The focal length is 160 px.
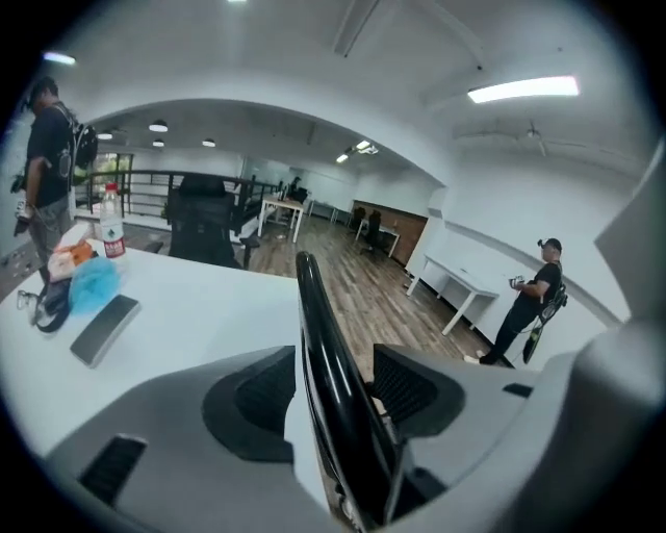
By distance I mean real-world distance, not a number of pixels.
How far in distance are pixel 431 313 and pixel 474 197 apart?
238.6 centimetres

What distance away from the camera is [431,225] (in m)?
3.23

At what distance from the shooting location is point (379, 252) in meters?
4.86

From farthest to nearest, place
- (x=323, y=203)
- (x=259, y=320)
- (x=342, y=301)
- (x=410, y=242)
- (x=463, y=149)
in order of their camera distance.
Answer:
(x=323, y=203)
(x=410, y=242)
(x=463, y=149)
(x=342, y=301)
(x=259, y=320)

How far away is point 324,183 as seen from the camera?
568.5 centimetres

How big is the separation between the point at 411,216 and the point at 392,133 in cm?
241.9

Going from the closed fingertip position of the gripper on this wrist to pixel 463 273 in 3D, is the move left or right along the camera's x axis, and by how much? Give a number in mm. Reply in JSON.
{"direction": "right", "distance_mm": 2103}

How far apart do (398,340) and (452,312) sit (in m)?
1.80

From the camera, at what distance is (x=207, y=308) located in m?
0.31

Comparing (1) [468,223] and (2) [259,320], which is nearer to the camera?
(2) [259,320]

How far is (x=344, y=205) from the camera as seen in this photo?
6.19 meters

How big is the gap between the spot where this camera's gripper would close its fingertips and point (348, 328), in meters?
1.47

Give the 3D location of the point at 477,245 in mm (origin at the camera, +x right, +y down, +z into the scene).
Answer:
(2600, -430, 2315)

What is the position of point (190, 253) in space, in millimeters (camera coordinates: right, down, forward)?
(-1144, -117, 969)

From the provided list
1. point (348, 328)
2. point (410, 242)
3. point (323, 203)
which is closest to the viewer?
point (348, 328)

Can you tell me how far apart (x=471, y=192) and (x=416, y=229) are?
1.66 m

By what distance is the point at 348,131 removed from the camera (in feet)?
6.68

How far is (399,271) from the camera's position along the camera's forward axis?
371.0 cm

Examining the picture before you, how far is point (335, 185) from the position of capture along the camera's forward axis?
5.78m

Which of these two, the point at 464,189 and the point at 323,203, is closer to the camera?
the point at 464,189

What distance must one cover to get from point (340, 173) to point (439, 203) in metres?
4.13

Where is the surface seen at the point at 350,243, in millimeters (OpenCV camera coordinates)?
(421, -782, 4792)

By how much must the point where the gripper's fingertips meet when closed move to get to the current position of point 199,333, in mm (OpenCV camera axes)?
(-294, 83, 141)

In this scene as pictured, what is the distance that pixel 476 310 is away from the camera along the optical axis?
2.16 m

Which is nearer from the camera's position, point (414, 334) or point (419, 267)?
point (414, 334)

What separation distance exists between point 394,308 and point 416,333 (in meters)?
0.47

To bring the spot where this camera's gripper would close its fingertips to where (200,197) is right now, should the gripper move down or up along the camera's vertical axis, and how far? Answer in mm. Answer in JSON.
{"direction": "up", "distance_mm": 617}
